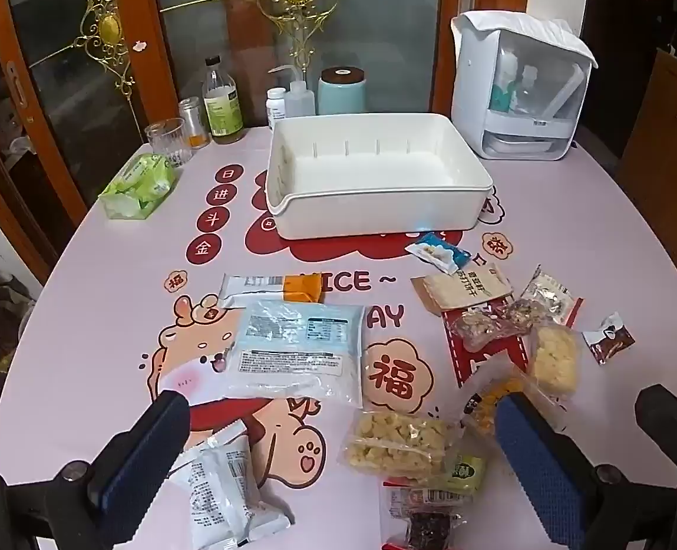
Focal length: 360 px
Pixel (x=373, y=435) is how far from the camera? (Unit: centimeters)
30.3 centimeters

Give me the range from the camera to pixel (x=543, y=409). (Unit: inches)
11.9 inches

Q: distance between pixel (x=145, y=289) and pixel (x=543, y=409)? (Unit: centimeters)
51.5 centimeters

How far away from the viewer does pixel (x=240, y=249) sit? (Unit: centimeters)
50.3 centimeters

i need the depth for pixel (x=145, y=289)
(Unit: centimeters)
46.1 centimeters

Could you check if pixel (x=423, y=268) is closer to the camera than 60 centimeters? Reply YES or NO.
YES

